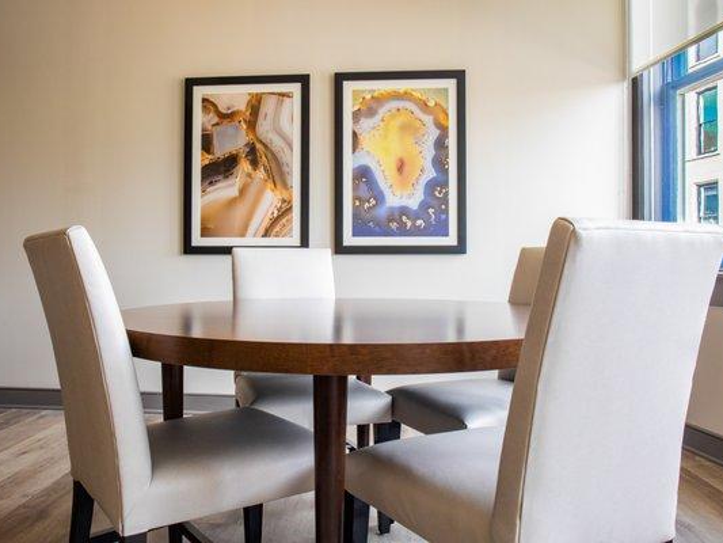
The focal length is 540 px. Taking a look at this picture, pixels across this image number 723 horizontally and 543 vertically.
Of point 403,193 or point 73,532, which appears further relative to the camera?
point 403,193

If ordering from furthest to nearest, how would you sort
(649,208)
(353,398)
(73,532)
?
(649,208) → (353,398) → (73,532)

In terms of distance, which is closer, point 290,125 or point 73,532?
point 73,532

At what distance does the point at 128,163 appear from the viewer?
3131 mm

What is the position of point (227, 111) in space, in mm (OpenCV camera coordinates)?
(-769, -911, 3082)

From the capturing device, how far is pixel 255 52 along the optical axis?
3.10 m

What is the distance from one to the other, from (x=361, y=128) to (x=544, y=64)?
1067 millimetres

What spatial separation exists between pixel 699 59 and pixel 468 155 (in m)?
1.13

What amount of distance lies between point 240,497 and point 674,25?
2.86m

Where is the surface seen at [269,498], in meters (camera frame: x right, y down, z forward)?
(-0.19, 0.46, 1.10)

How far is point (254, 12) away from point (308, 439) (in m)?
2.70

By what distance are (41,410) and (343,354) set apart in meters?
2.95

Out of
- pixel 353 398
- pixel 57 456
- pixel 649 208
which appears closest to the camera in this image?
pixel 353 398

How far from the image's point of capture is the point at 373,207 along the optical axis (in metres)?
3.03

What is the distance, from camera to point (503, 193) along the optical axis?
3034 mm

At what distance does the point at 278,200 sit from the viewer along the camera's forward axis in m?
3.06

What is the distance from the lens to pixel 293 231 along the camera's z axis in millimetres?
3053

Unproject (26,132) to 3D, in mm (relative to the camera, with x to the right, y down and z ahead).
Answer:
(-1998, -829, 3182)

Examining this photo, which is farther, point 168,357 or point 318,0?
point 318,0

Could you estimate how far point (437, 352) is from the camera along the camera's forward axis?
2.95 feet

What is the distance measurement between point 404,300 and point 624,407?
1.27 meters

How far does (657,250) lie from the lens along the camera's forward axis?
2.50ft

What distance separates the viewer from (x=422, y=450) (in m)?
1.05
